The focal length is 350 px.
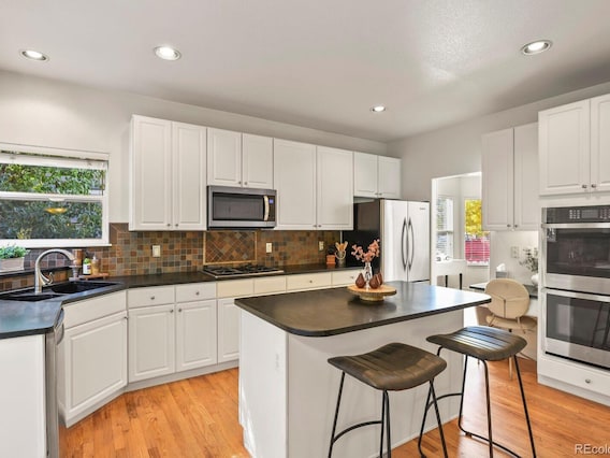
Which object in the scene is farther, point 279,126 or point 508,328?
point 279,126

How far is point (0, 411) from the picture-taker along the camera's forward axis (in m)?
1.46

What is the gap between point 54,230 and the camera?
316 centimetres

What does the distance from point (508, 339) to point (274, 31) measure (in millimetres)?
2382

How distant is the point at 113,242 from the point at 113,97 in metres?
1.38

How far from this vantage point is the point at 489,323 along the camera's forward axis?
347 cm

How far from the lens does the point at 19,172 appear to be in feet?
9.93

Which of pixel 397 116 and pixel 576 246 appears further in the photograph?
pixel 397 116

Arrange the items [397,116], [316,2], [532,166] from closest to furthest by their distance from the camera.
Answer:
[316,2] → [532,166] → [397,116]

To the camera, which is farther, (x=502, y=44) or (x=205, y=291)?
(x=205, y=291)

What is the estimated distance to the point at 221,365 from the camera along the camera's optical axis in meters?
3.40

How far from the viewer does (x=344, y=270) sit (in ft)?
13.8

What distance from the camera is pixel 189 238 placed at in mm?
3721

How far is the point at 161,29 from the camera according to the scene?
229 cm

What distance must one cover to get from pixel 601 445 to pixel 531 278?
1858 millimetres

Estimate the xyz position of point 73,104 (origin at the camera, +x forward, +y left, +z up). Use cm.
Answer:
(317, 210, 112)

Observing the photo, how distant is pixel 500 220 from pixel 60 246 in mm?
4269

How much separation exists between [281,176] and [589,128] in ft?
9.13

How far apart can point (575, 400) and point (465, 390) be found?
81 cm

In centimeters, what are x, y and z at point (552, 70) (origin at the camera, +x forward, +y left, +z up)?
(291, -203, 130)

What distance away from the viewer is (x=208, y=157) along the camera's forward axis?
353 centimetres

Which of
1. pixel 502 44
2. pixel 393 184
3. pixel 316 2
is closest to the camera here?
pixel 316 2

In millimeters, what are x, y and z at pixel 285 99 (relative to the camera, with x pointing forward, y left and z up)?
(3555, 201, 1305)
